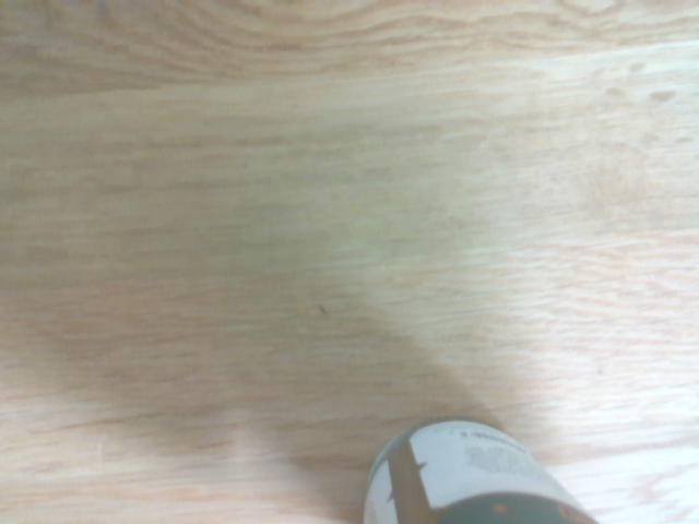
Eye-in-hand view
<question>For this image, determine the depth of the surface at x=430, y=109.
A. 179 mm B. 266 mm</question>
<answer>A. 179 mm</answer>
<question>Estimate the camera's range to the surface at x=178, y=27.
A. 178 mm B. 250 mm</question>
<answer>A. 178 mm</answer>
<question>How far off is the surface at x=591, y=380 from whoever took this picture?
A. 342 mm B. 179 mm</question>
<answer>B. 179 mm</answer>
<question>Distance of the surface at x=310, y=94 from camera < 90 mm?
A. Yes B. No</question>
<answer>B. No</answer>
